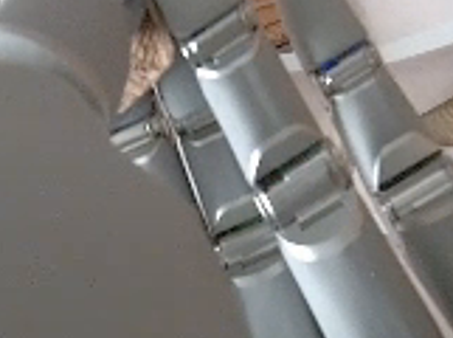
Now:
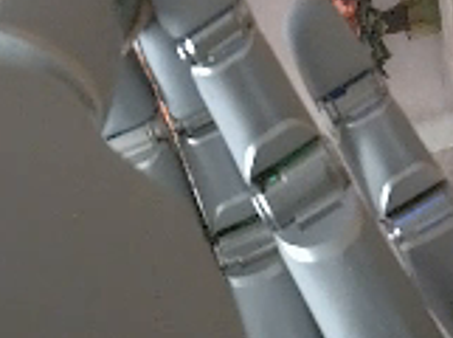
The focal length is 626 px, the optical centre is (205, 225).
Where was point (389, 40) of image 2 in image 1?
out of view
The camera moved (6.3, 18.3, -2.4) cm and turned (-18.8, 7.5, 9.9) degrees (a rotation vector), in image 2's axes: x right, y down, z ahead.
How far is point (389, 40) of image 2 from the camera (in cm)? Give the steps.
Same point in image 1: out of view, so can't triangulate
Estimated depth ≈ 56.5 cm
